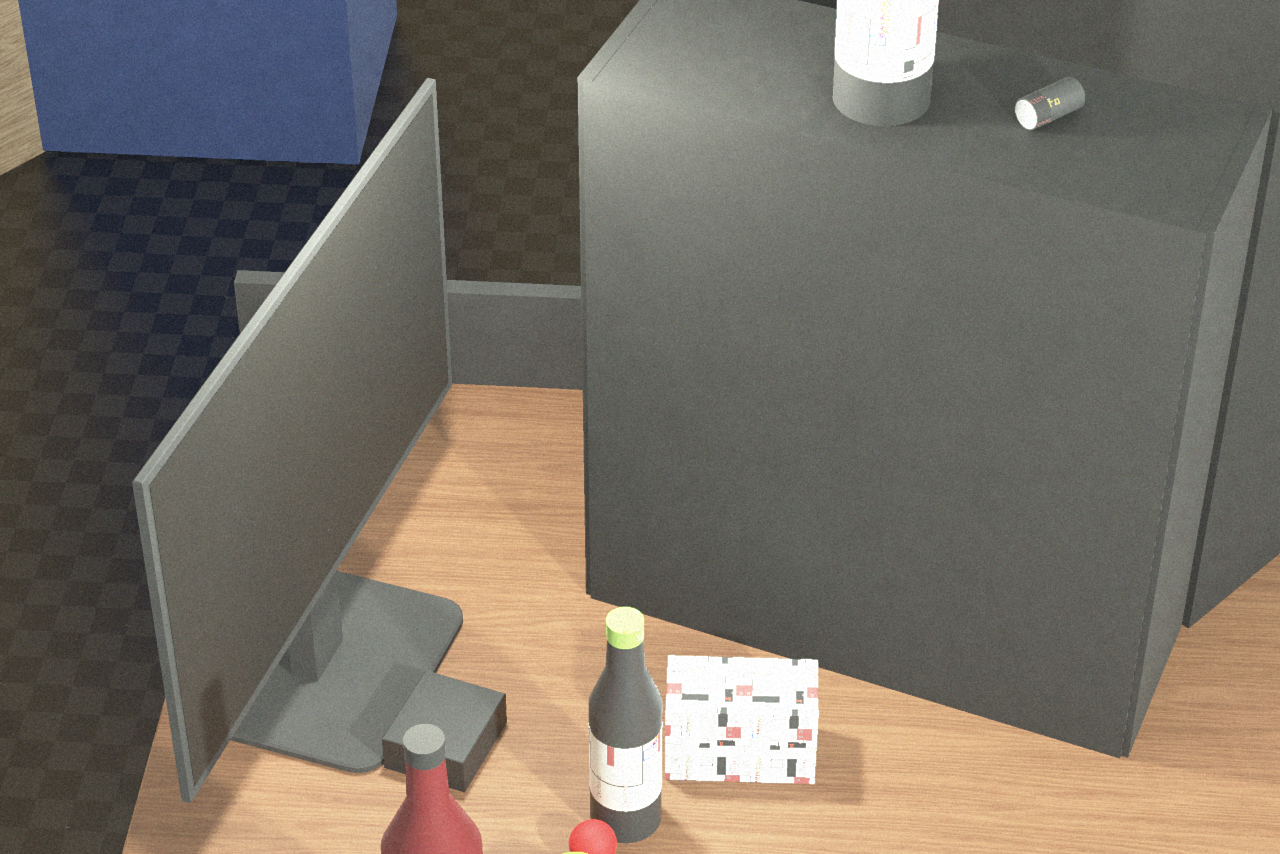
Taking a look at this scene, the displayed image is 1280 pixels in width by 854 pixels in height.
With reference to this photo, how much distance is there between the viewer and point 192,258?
4.375 metres

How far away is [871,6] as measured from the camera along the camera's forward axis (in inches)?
83.00

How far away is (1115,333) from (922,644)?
406 mm

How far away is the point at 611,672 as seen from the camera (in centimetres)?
225.8

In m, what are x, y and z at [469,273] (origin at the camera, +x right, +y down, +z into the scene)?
(-0.262, -0.236, 4.347)

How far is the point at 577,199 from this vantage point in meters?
4.494

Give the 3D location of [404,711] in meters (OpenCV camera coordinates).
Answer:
(-0.202, 0.244, 2.426)

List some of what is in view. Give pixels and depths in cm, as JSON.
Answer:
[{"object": "box", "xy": [459, 719], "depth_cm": 241.9}]

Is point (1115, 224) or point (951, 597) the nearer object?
point (1115, 224)

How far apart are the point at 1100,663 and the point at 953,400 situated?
281mm

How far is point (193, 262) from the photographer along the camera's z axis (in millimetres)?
4367

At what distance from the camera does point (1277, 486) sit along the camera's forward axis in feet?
8.352

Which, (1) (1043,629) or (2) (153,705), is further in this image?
(2) (153,705)

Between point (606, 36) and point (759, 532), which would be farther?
point (606, 36)

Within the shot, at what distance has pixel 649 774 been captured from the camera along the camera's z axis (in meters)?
2.319

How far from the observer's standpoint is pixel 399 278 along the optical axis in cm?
243.7

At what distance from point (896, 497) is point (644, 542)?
0.869 feet

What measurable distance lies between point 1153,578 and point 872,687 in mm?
311
